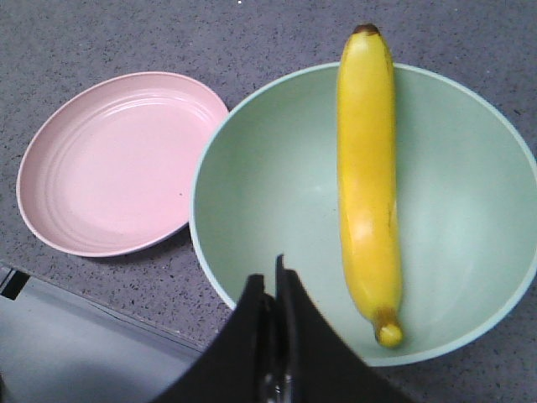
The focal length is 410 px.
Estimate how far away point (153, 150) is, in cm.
39.3
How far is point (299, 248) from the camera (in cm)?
31.1
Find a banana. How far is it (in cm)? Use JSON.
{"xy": [366, 90], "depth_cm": 25.9}
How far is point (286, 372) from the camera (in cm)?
8.7
